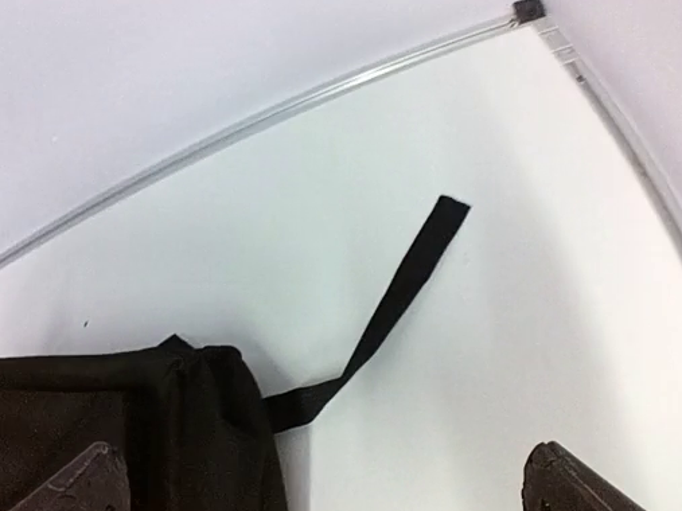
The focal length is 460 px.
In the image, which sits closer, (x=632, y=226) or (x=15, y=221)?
(x=632, y=226)

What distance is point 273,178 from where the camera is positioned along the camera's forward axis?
1.317 ft

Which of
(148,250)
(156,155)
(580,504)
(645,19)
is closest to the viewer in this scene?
(580,504)

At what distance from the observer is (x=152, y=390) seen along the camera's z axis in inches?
9.97

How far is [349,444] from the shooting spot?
0.917 ft

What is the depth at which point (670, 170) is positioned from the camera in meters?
0.259

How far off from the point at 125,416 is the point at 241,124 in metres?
0.328

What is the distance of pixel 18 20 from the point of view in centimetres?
31.3

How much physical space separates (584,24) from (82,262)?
0.552 m

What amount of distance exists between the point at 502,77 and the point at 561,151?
0.092 metres

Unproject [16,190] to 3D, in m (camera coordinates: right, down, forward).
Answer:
(-0.418, -0.081, 0.493)

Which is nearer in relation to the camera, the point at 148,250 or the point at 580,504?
the point at 580,504

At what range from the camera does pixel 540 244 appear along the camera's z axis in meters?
0.285

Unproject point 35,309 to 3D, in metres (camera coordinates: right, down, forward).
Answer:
(-0.365, 0.068, 0.471)

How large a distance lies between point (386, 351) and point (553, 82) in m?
0.250

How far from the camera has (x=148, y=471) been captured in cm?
22.7

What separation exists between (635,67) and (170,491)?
401 mm

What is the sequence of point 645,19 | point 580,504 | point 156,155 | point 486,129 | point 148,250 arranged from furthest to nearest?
point 156,155
point 148,250
point 486,129
point 645,19
point 580,504

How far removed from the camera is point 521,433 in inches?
9.56

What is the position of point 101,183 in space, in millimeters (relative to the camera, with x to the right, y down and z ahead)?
(-296, -88, 517)

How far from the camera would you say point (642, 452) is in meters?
0.209

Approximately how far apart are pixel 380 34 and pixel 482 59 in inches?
4.09

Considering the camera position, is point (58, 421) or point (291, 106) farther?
point (291, 106)
